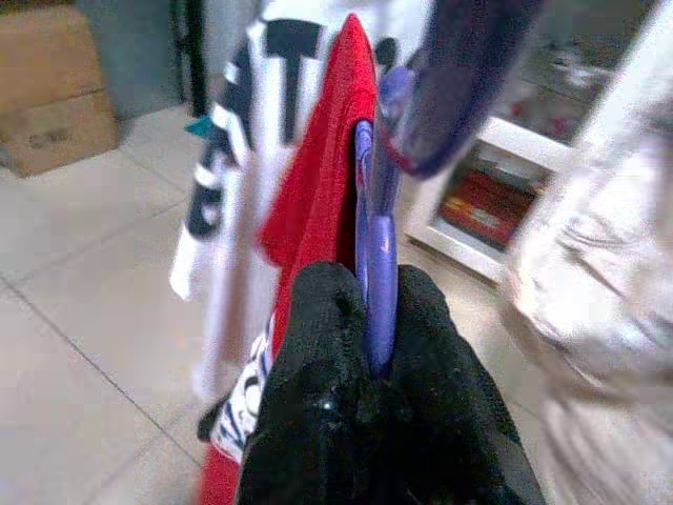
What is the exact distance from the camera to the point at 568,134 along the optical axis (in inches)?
37.82

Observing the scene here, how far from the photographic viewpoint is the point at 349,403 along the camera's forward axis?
59mm

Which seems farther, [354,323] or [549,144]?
[549,144]

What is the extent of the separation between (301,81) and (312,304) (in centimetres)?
29.3

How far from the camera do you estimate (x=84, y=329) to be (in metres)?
0.931

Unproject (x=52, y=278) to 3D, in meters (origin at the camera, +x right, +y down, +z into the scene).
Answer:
(-0.677, 0.073, 1.005)

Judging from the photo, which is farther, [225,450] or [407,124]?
[225,450]

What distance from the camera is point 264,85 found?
328 mm

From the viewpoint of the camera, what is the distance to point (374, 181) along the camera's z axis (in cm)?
7.2

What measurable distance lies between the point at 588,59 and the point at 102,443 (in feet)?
4.085

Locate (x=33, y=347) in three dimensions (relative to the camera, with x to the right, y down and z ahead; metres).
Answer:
(-0.636, 0.210, 0.885)

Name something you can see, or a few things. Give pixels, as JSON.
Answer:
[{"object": "purple hanger", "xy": [376, 263]}]

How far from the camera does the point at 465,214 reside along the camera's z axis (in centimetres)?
129.7

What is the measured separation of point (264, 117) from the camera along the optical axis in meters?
0.341

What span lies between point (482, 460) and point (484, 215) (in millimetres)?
1283

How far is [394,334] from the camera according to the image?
0.240 ft

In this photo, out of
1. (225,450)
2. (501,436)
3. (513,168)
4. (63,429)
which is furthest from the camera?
(513,168)
